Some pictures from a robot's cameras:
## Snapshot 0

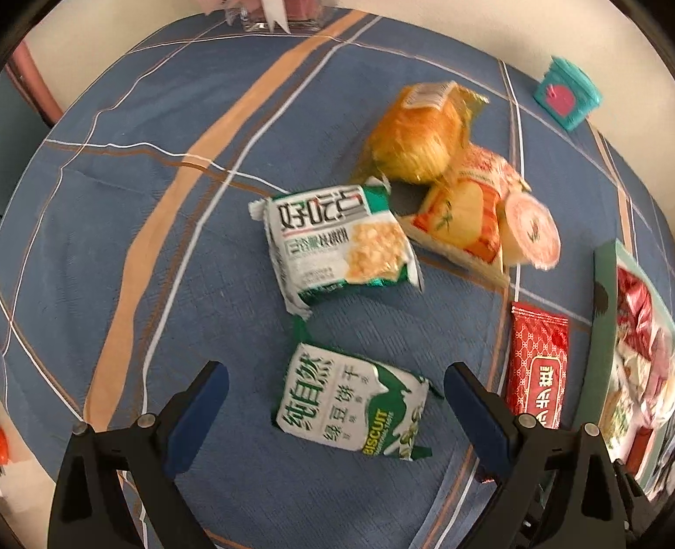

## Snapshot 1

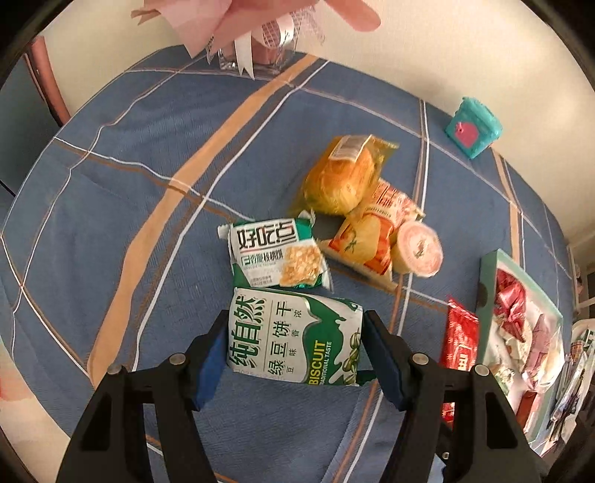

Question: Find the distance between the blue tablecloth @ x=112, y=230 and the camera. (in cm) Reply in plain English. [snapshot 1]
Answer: The blue tablecloth @ x=112, y=230 lies at roughly 16.4 centimetres from the camera.

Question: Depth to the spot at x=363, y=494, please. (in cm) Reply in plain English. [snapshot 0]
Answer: The camera's distance to the spot at x=363, y=494 comes out to 10.5 centimetres.

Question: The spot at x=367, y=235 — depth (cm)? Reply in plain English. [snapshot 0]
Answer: The spot at x=367, y=235 has a depth from the camera of 11.9 centimetres.

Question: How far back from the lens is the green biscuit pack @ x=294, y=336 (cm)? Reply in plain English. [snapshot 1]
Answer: The camera sees the green biscuit pack @ x=294, y=336 at a depth of 9.3 centimetres.

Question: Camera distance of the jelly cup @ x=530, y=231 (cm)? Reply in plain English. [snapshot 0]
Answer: The distance from the camera to the jelly cup @ x=530, y=231 is 11.9 centimetres.

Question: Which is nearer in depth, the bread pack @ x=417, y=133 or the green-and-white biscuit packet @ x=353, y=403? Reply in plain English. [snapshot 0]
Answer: Looking at the bread pack @ x=417, y=133 and the green-and-white biscuit packet @ x=353, y=403, what sits nearer the lens is the green-and-white biscuit packet.

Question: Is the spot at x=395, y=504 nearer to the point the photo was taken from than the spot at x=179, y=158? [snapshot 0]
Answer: Yes

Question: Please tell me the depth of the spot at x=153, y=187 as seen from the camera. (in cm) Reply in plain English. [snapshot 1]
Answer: From where the picture was taken, the spot at x=153, y=187 is about 18.3 centimetres away.

